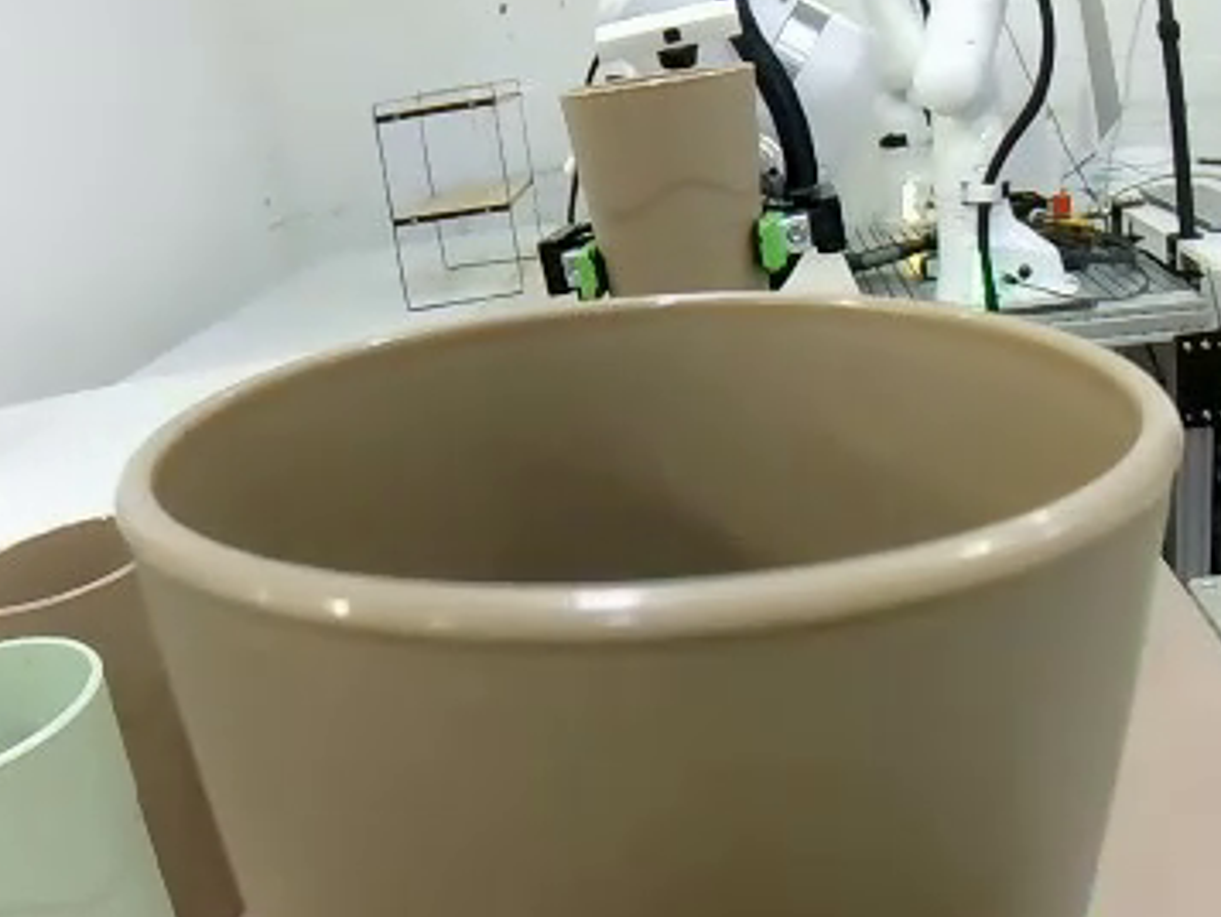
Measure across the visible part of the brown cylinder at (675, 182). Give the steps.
True size ≈ 7.4 cm
Edges: (581, 188), (756, 177)
Apparent size = √((756 − 581)² + (188 − 177)²) = 175 px
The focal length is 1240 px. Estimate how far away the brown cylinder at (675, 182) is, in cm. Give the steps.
Distance from the camera = focal length × true size / apparent size = 1240 × 7.4 / 175 = 52.4 cm
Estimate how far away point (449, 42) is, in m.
3.330
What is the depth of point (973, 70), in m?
1.660
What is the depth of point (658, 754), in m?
0.068
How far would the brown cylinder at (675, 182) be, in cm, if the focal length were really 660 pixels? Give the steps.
Distance from the camera = focal length × true size / apparent size = 660 × 7.4 / 175 = 27.9 cm
